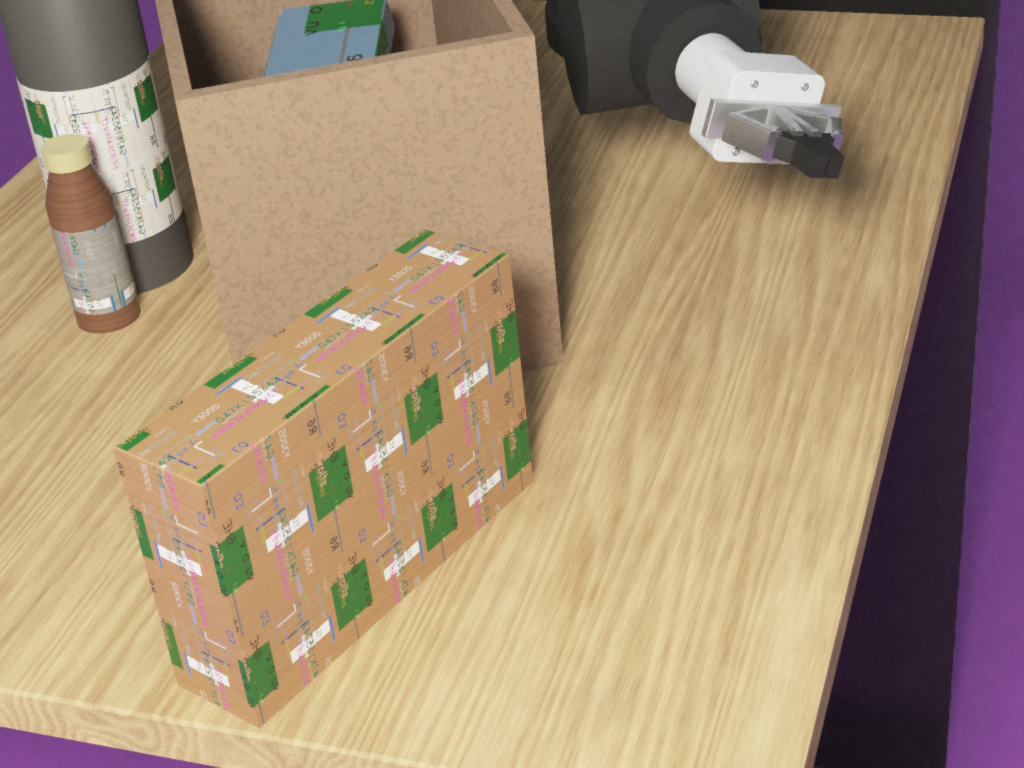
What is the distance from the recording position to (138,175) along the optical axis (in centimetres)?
117.5

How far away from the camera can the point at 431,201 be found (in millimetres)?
1016

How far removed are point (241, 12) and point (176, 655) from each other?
20.96 inches

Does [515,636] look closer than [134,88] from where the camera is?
Yes

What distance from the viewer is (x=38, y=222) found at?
1318mm

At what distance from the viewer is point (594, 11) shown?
108.5cm

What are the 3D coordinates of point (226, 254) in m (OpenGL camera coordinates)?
(-0.163, 0.074, -1.003)

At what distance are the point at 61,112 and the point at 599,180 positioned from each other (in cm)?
38.9

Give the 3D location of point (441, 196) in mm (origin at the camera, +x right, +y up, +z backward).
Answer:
(-41, 108, -1016)

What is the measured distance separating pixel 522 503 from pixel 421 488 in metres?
0.092

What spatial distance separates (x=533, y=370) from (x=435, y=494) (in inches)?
7.52

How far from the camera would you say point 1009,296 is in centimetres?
284.6

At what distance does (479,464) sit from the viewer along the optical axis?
0.951m

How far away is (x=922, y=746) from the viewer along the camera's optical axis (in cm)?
198.9

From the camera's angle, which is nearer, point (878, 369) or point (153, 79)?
point (878, 369)

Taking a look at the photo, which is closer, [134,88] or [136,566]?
[136,566]

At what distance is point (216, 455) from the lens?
79.2 centimetres
